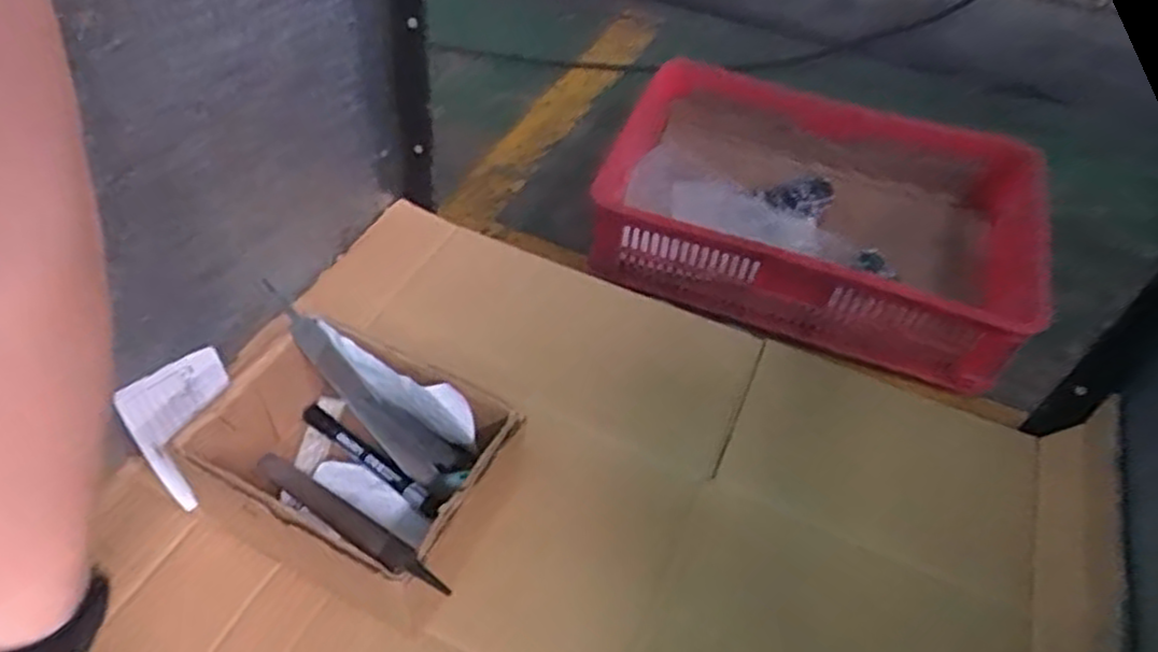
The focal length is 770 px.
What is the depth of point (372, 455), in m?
0.590
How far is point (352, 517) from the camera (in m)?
0.525
